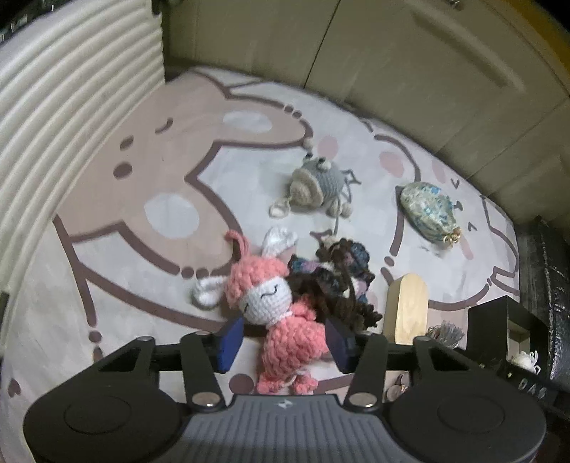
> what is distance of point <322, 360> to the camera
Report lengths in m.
Looks like 0.241 metres.
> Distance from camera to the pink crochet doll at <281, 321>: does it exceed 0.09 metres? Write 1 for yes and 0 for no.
1
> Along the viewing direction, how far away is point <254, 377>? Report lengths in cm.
I'd estimate 21.9 centimetres.
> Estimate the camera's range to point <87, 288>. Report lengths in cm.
Depth: 20.6 centimetres.
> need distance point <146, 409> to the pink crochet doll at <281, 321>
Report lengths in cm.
15.8 centimetres or so.
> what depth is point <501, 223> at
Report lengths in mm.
That's 414 millimetres.
